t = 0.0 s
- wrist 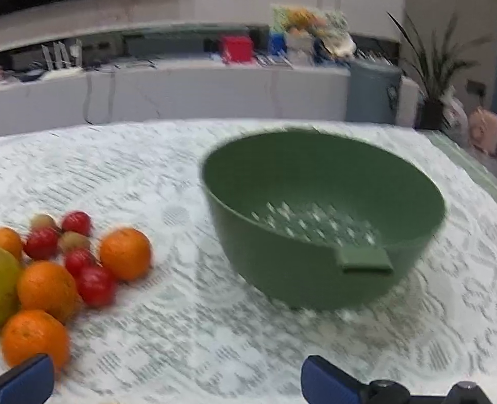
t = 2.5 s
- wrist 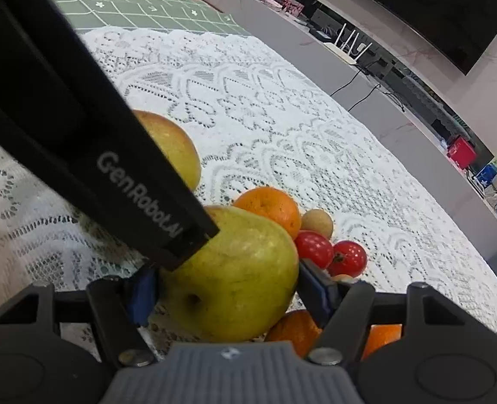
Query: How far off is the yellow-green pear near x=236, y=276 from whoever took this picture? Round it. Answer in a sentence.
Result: The range from the camera to the yellow-green pear near x=236, y=276 is 0.11 meters.
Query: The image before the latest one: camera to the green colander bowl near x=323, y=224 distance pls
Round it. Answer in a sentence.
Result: The photo places the green colander bowl near x=323, y=224 at a depth of 0.38 meters.
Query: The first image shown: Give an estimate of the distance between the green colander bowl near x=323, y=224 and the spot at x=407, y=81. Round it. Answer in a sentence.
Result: Going straight from the green colander bowl near x=323, y=224 to the spot at x=407, y=81 covers 1.75 meters.
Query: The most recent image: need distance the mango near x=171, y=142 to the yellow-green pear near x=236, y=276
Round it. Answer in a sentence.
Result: The Euclidean distance from the mango near x=171, y=142 to the yellow-green pear near x=236, y=276 measures 0.08 meters.
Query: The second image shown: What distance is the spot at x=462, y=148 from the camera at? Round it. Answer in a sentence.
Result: The spot at x=462, y=148 has a depth from the camera of 1.46 meters.
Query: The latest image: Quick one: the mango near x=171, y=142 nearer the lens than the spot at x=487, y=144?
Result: yes
